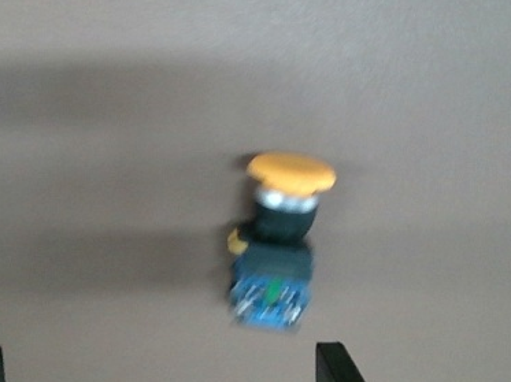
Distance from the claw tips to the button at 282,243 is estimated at 3.8 inches.
